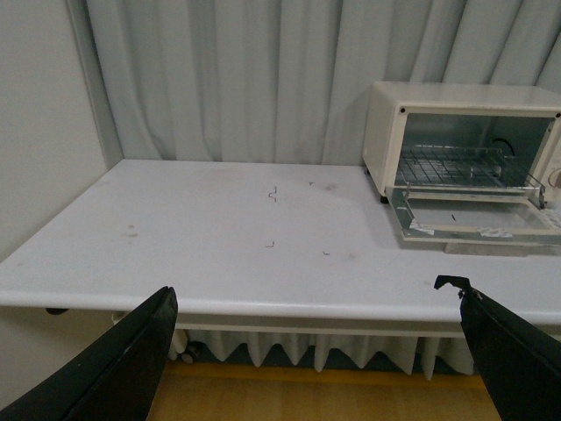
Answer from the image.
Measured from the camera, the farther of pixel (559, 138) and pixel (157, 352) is pixel (559, 138).
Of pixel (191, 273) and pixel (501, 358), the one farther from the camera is pixel (191, 273).
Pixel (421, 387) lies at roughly 960 mm from the camera.
